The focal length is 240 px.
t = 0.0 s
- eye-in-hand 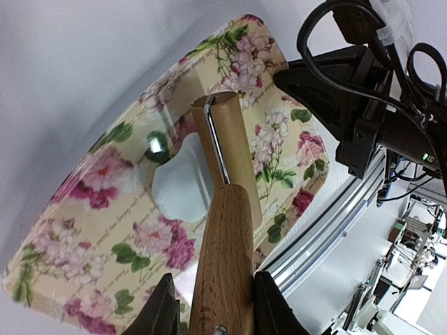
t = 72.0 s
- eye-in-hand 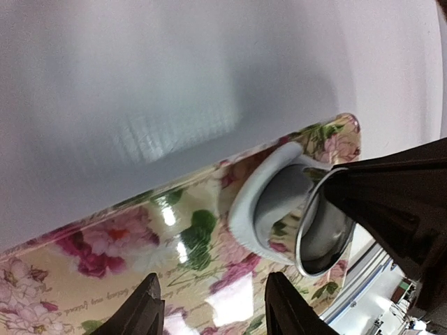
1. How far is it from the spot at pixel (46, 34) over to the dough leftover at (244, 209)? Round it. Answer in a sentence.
The 3D distance between the spot at pixel (46, 34) and the dough leftover at (244, 209) comes to 0.12 metres.
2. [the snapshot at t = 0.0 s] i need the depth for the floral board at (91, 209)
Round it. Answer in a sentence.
Looking through the camera, the floral board at (91, 209) is about 0.15 metres away.
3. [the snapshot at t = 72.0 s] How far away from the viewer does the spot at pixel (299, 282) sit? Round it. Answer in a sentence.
The camera is separated from the spot at pixel (299, 282) by 0.18 metres.
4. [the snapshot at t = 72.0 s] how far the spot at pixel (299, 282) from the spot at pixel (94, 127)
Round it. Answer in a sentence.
Measured in 3D, the distance from the spot at pixel (299, 282) to the spot at pixel (94, 127) is 0.20 metres.
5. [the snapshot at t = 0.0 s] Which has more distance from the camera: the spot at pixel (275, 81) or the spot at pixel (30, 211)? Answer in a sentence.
Depth comparison of the spot at pixel (30, 211) and the spot at pixel (275, 81): the farther is the spot at pixel (275, 81).
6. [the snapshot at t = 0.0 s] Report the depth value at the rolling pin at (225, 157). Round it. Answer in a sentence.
The rolling pin at (225, 157) appears at a camera distance of 0.15 metres.
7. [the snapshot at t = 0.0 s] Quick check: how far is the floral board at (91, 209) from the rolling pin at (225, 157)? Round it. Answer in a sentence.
distance from the floral board at (91, 209) to the rolling pin at (225, 157) is roughly 0.10 metres
